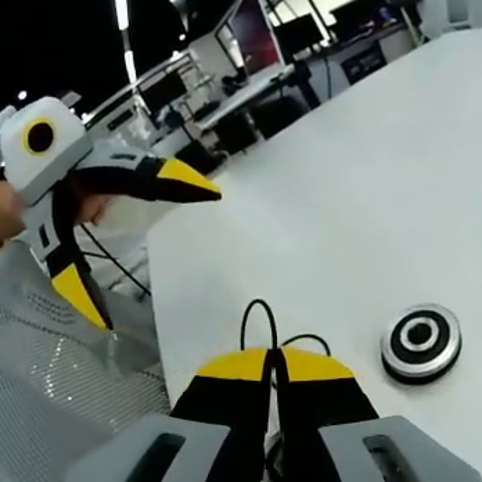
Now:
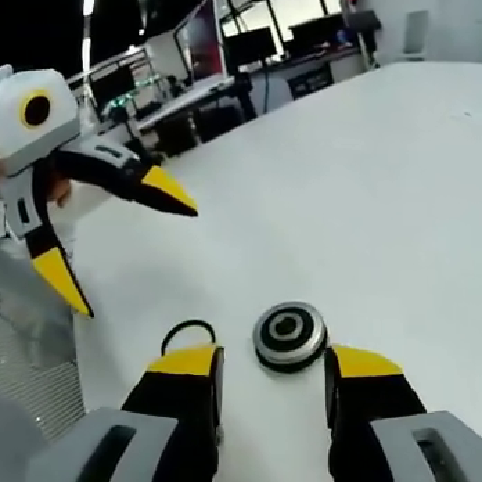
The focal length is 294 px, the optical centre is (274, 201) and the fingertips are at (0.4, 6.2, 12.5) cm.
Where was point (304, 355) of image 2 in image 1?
[440, 366]
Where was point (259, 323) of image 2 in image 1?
[388, 330]
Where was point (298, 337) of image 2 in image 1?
[433, 346]
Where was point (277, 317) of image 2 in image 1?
[409, 323]
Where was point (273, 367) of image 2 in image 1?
[404, 380]
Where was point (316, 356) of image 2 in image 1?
[450, 366]
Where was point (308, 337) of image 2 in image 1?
[443, 346]
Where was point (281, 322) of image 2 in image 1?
[414, 328]
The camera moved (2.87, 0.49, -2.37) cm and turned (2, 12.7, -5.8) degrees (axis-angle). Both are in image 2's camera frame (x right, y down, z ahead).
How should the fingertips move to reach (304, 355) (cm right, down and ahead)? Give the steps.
Same point in image 1: (440, 366)
Lens distortion: too large to triangulate
Estimated depth ≈ 13.9 cm
Right of the camera ≈ 1.6 cm
Down from the camera ≈ 8.1 cm
Offset = (right, down, depth) − fingertips = (1.6, 8.1, 13.9) − (0.4, 6.2, 12.5) = (1.2, 1.9, 1.4) cm
Between the fingers? no
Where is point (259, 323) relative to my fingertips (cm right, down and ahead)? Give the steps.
Same point in image 1: (388, 330)
Lens distortion: too large to triangulate
Estimated depth ≈ 16.5 cm
Right of the camera ≈ -0.9 cm
Down from the camera ≈ 7.3 cm
Offset = (right, down, depth) − fingertips = (-0.9, 7.3, 16.5) − (0.4, 6.2, 12.5) = (-1.3, 1.1, 4.0) cm
Between the fingers? no
